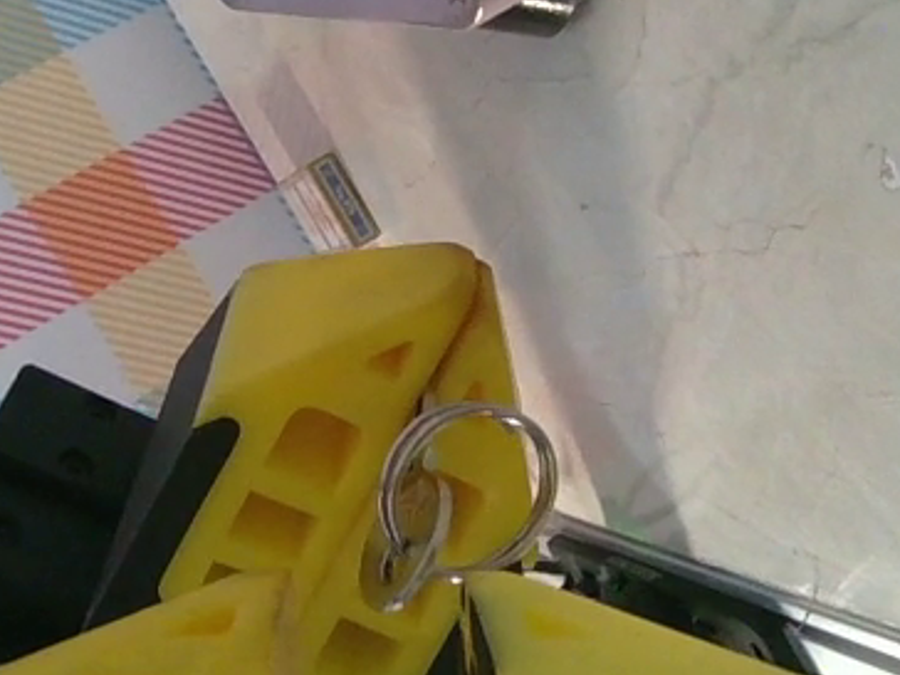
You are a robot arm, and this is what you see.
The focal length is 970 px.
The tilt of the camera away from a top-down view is 72°.
